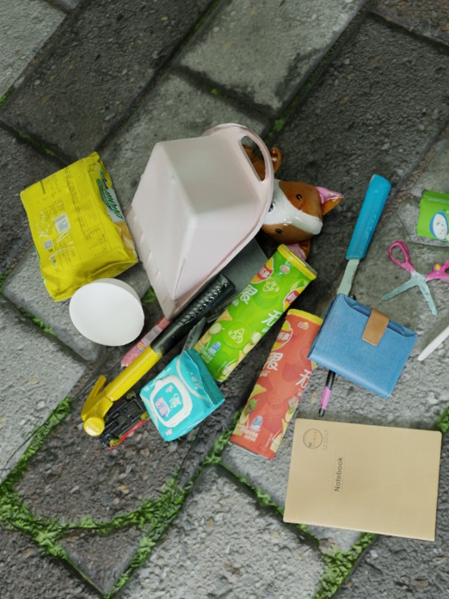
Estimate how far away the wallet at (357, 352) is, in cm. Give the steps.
Endpoints: (322, 324), (404, 367)
True span ≈ 13.1 cm
Apparent span = √((404 - 322)² + (367 - 324)²) = 93 px
Focal length ≈ 790 px
Distance from the camera = focal length · true span / apparent span = 790 · 13.1 / 93 = 111.3 cm
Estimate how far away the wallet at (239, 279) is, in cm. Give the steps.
Endpoints: (265, 253), (209, 317)
True span ≈ 13.3 cm
Apparent span = √((265 - 209)² + (317 - 253)²) = 85 px
Distance from the camera = focal length · true span / apparent span = 790 · 13.3 / 85 = 123.6 cm
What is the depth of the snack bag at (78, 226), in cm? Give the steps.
Endpoints: (57, 171), (95, 280)
True span ≈ 19.1 cm
Apparent span = √((95 - 57)² + (280 - 171)²) = 115 px
Distance from the camera = focal length · true span / apparent span = 790 · 19.1 / 115 = 131.2 cm
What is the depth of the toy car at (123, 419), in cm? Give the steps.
Endpoints: (98, 438), (143, 402)
True span ≈ 8.8 cm
Apparent span = √((143 - 98)² + (438 - 402)²) = 58 px
Distance from the camera = focal length · true span / apparent span = 790 · 8.8 / 58 = 119.9 cm
